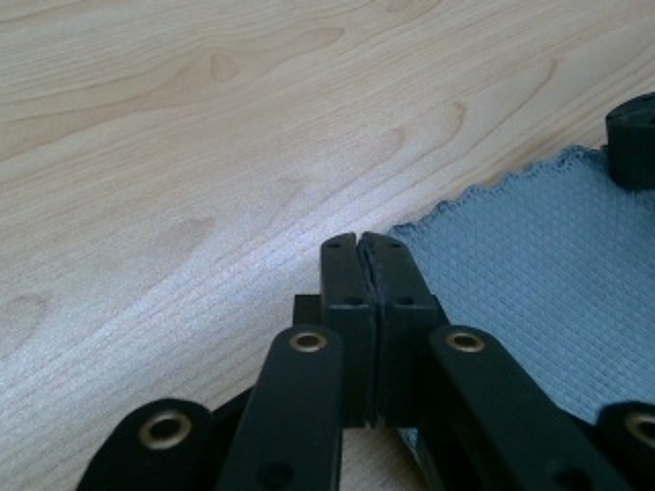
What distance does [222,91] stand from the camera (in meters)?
0.164

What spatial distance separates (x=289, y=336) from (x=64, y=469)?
0.075 m

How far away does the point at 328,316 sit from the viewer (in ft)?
0.257

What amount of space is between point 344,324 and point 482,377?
0.081 feet

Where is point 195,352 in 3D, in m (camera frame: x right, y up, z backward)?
(-0.036, -0.030, -0.121)

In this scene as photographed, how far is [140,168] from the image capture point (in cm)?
14.3

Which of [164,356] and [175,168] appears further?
[175,168]

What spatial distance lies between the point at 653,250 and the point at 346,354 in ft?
0.406

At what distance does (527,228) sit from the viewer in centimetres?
13.8

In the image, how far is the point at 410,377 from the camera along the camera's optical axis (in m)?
0.078

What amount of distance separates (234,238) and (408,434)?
0.248ft

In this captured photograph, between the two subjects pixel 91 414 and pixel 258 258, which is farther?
pixel 258 258

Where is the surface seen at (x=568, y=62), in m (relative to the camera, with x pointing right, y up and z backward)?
(0.114, 0.087, -0.213)

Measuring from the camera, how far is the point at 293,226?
0.475 feet

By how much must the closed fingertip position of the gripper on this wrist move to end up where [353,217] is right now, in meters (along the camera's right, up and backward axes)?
(0.001, 0.016, -0.038)

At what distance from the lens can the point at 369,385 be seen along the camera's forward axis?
3.05 inches

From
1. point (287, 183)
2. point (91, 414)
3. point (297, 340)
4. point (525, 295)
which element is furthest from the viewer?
point (287, 183)

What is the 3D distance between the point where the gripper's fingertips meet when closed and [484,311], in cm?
4.0

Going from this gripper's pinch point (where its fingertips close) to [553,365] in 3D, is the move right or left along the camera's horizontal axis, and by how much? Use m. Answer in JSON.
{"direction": "right", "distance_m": 0.054}

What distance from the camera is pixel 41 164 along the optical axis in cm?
13.7

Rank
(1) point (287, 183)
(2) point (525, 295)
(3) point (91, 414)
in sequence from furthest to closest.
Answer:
(1) point (287, 183) → (2) point (525, 295) → (3) point (91, 414)

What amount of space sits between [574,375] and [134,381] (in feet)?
0.382

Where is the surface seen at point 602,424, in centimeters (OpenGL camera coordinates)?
(3.4, -2.2, -5.6)

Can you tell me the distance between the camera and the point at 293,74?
17.5 centimetres

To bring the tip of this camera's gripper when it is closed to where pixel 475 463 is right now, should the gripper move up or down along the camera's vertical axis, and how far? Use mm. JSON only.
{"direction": "down", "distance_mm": 20}

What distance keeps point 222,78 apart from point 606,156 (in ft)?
0.443

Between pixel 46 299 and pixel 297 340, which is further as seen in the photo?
pixel 46 299
